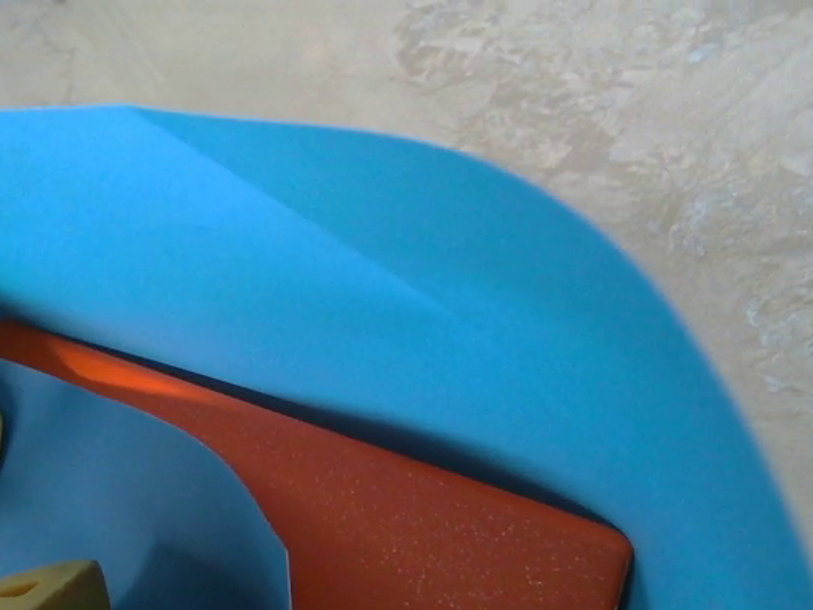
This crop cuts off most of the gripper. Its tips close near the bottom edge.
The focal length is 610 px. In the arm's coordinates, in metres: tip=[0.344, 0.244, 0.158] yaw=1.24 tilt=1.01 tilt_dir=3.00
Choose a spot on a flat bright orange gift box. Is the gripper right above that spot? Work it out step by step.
Flat bright orange gift box: at (470, 607)
Spot straight below the gripper: (361, 590)
Gap right in the picture ≈ 0.017 m
Gap up in the picture ≈ -0.003 m
Picture right, in the arm's axes = (cos(yaw), sin(yaw)) = (cos(1.24), sin(1.24)) = (0.325, 0.946)
Picture up, in the arm's axes = (-sin(yaw), cos(yaw)) = (-0.946, 0.325)
Move = gap right · picture right + gap up · picture up = 0.017 · (0.325, 0.946) + (-0.003) · (-0.946, 0.325) = (0.008, 0.015) m
New position = tip + move = (0.344, 0.244) + (0.008, 0.015) = (0.352, 0.259) m
Distance to move = √(0.008² + 0.015²) = 0.017 m
Lined up (within 0.02 m)? 0.017 < 0.02, so yes
